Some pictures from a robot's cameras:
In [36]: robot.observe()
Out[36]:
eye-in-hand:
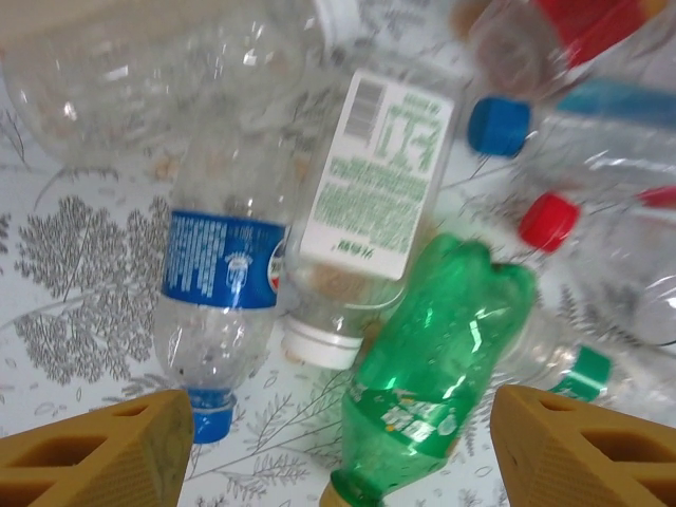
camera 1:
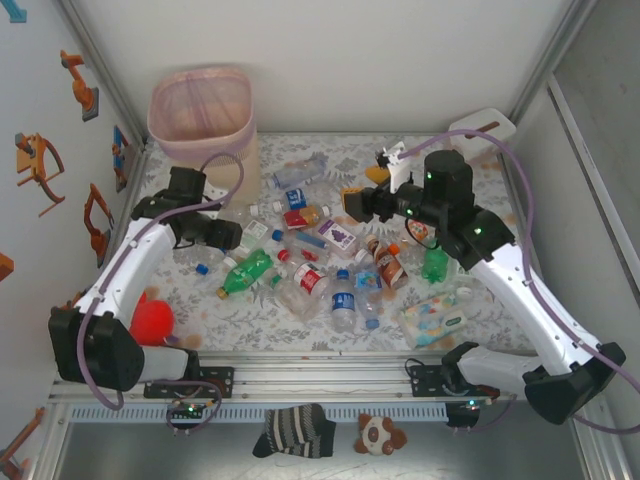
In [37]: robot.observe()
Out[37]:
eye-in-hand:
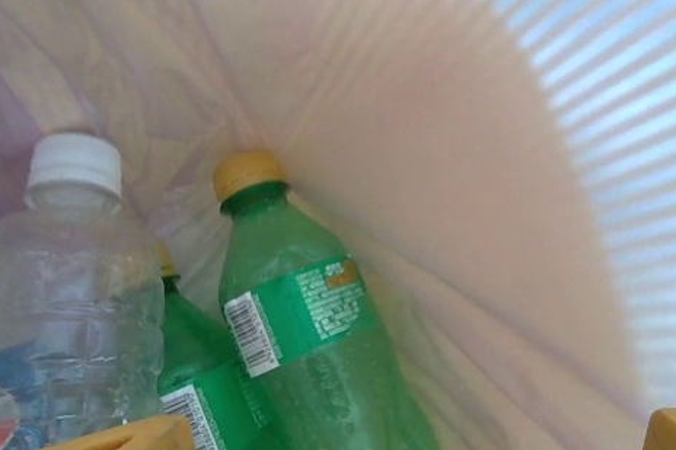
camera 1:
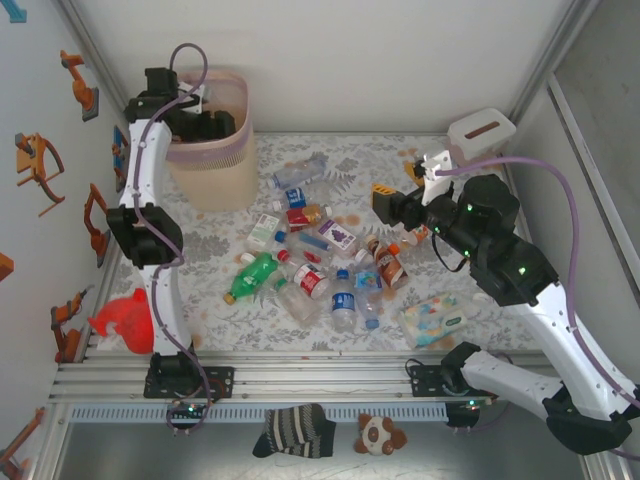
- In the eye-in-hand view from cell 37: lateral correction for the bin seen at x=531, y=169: Right
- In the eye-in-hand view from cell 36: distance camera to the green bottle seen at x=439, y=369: 19.2 cm
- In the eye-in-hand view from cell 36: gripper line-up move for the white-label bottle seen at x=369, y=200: 1.5 cm right; 0.7 cm up
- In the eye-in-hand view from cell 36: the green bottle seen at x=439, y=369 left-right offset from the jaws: 4.6 cm right
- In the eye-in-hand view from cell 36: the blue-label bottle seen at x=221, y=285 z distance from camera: 18.8 cm
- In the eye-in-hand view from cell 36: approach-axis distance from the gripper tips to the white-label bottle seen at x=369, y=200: 12.7 cm
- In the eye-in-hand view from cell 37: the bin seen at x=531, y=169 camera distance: 15.5 cm
